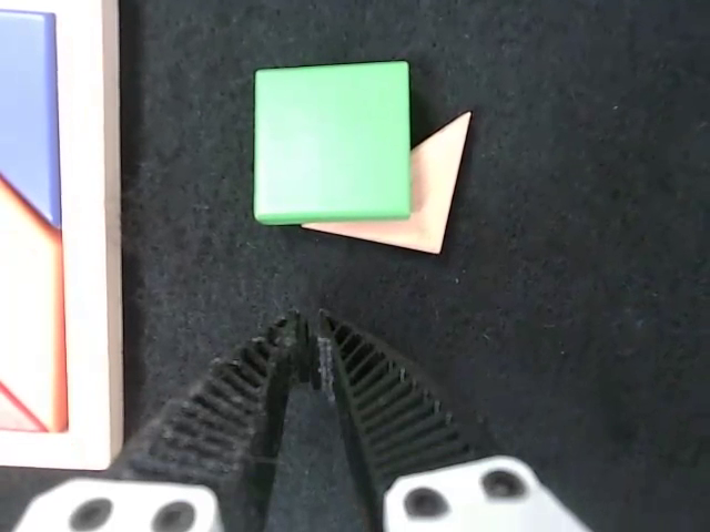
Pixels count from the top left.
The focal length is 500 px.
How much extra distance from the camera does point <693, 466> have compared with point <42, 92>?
roughly 2.5cm

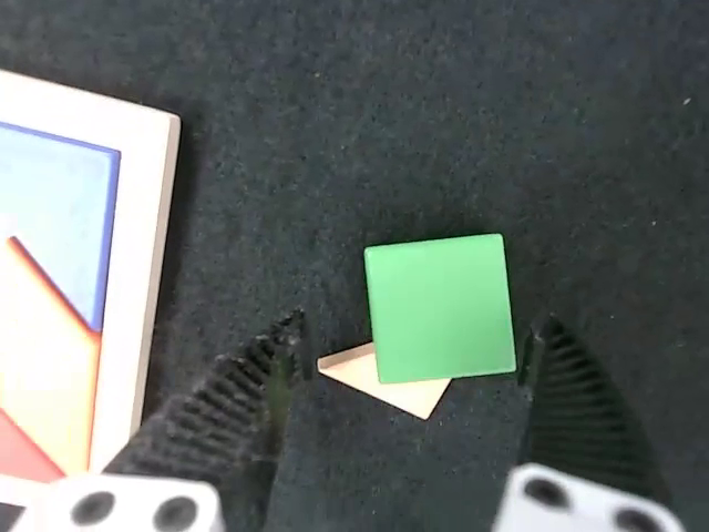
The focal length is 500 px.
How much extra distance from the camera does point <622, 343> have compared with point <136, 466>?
roughly 6.4cm

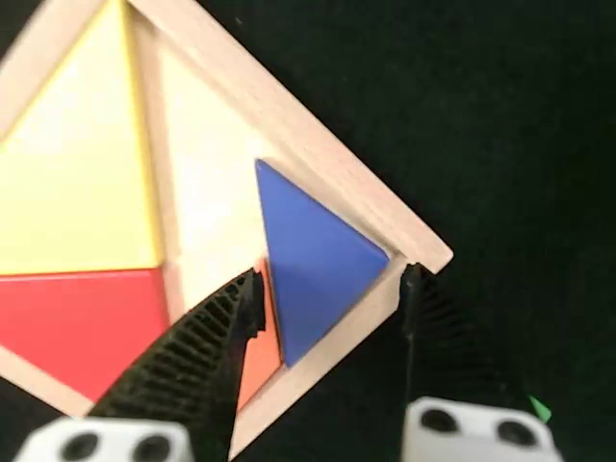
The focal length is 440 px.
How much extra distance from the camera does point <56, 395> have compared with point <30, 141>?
roughly 2.4cm

